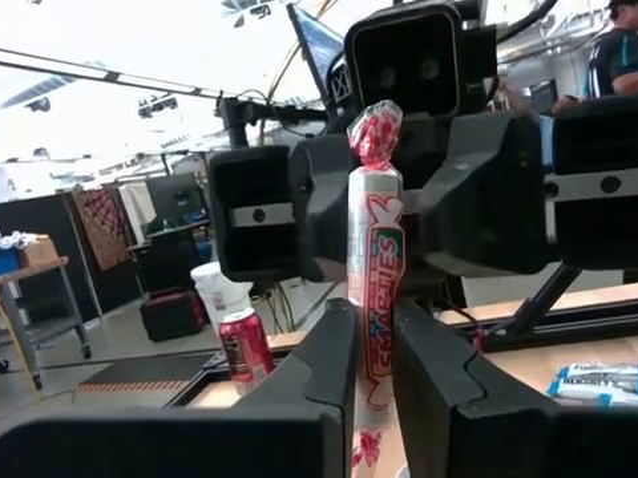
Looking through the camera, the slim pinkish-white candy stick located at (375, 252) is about 104 mm away.
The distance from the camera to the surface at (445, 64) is 179 mm.
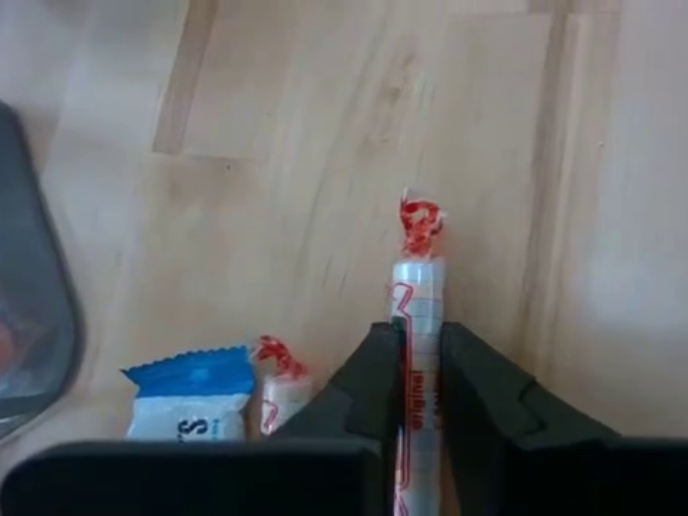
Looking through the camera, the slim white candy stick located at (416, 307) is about 101 mm away.
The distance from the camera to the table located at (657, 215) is 95 mm.
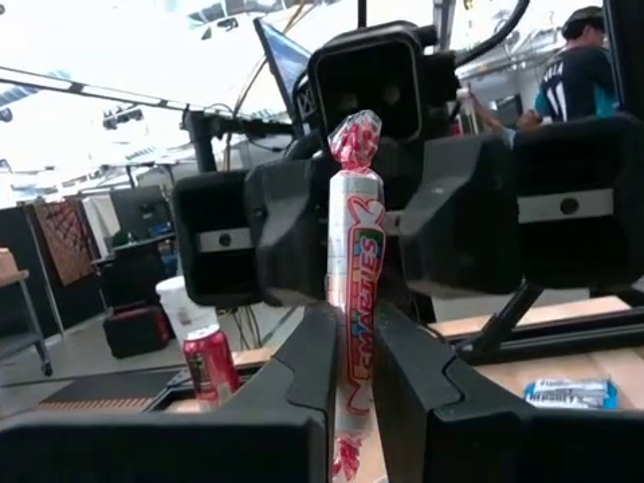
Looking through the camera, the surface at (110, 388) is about 3277 mm away.
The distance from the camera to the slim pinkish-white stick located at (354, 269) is 106 mm.
